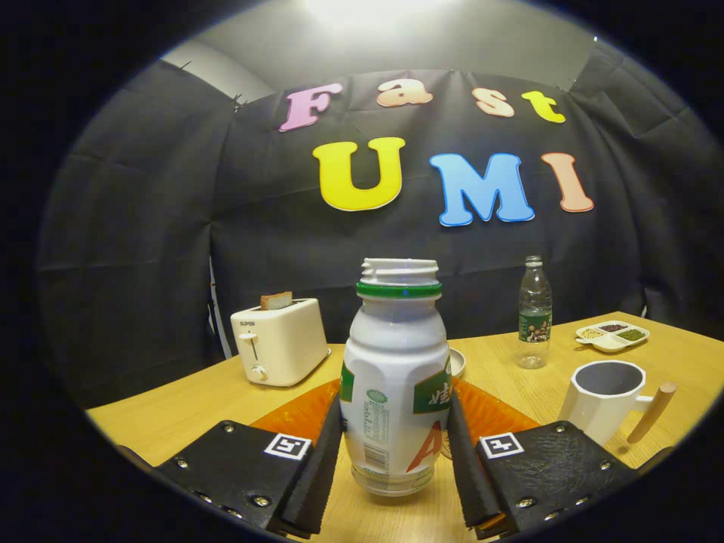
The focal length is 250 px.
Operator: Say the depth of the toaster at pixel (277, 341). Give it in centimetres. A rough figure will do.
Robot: 39 centimetres
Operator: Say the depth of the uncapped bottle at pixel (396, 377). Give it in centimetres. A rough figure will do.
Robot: 9 centimetres
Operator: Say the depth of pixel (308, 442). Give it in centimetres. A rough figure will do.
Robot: 7 centimetres
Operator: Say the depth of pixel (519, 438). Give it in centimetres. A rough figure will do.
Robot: 5 centimetres
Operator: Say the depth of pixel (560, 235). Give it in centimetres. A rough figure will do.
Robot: 65 centimetres
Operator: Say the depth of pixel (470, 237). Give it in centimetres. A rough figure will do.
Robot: 71 centimetres
